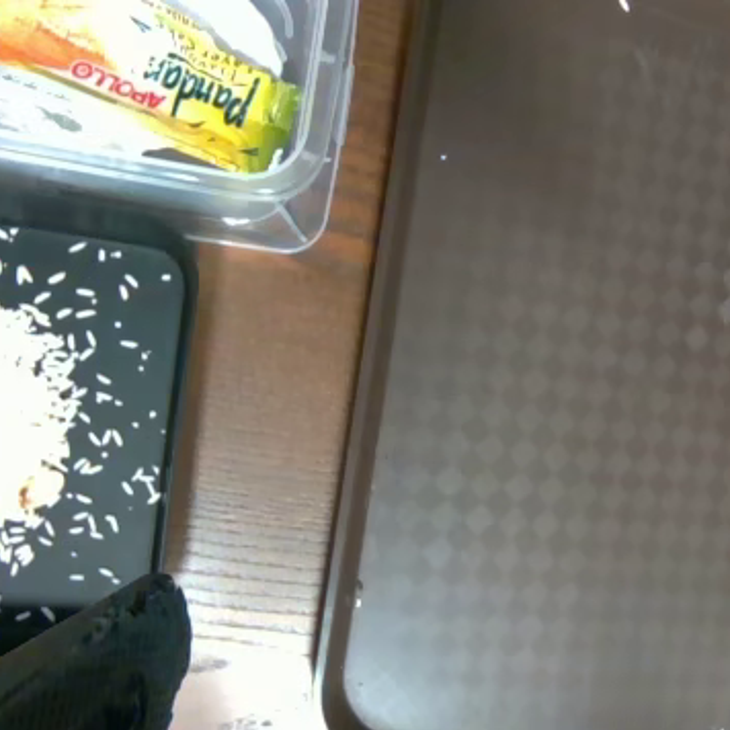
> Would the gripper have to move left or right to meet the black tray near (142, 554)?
That's left.
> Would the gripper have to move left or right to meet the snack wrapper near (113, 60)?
That's left.
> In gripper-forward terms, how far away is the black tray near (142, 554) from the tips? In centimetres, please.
15.2 centimetres in the pointing direction.
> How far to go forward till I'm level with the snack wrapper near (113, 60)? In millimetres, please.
209 millimetres more.
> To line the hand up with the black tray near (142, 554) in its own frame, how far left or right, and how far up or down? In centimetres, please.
Shift 14.1 centimetres left and 12.6 centimetres down.
